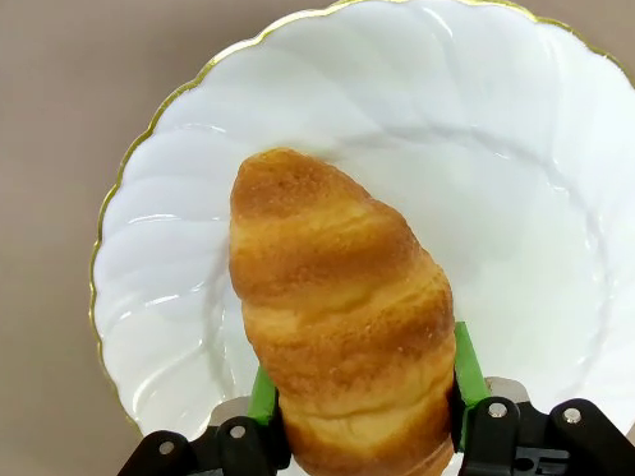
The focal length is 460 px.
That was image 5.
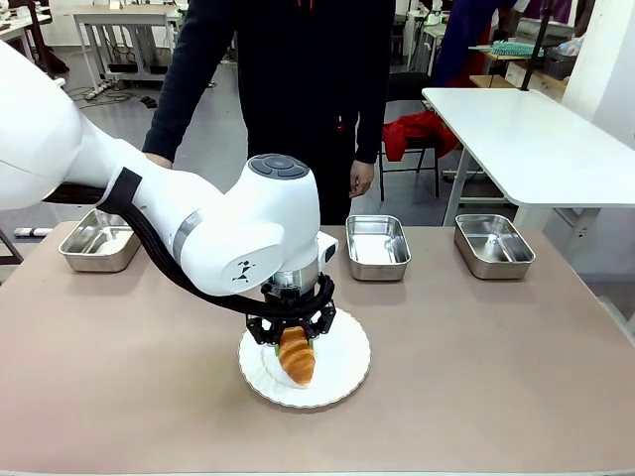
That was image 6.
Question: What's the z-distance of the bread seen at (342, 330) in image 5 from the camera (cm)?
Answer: 11.0 centimetres

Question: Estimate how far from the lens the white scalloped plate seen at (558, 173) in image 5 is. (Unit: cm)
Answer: 12.8 centimetres

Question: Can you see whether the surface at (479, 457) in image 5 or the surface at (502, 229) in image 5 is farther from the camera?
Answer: the surface at (502, 229) in image 5

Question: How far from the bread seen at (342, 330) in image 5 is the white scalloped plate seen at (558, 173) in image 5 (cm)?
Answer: 8.2 centimetres

